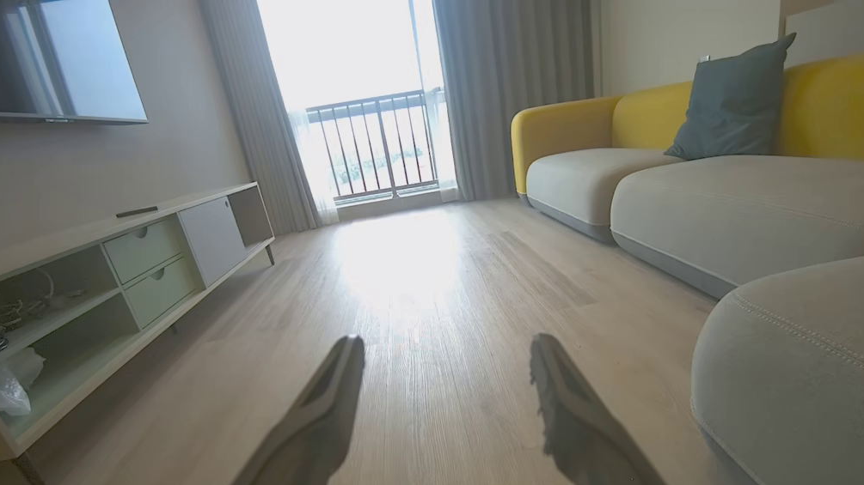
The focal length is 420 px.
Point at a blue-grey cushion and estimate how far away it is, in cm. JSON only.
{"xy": [732, 125], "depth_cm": 157.4}
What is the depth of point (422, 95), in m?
3.54
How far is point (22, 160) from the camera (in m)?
1.30
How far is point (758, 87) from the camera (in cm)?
150.0
